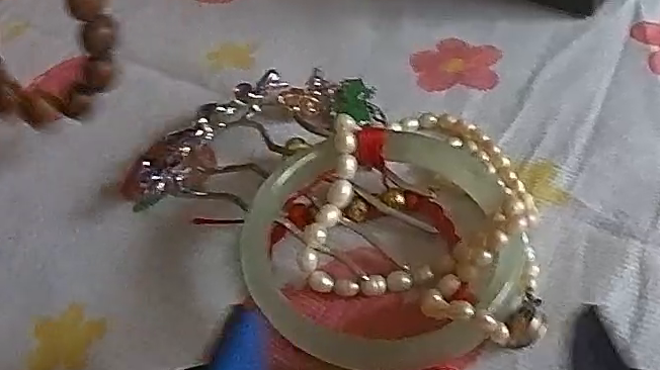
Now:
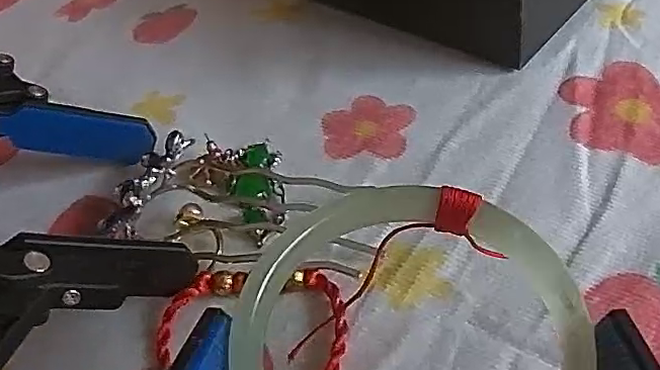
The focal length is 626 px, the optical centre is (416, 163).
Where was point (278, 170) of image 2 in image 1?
[376, 102]
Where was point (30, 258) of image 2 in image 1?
moved
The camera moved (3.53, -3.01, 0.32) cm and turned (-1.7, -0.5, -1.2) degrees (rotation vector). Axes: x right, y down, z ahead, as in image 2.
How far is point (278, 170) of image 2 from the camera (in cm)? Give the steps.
Match in image 1: (376, 102)
Lens distortion: small
Without the rotation = (376, 102) rotated by (1.7, 0.5, 1.2) degrees = (383, 82)
Disparity in x = 383 - 278 = 105 px
Pixels from centre = 383 - 416 = -33 px
Depth = (focal length × move right - pixels from centre × move ahead) / disparity = (626 × 3.53 - (-33) × 0.32) / 105 = (2209.78 - (-10.56)) / 105 = 2220.34 / 105 = 21.1 cm
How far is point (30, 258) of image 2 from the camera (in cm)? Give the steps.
Match in image 1: it moved, so can't triangulate
Depth by eye ≈ 13.1 cm
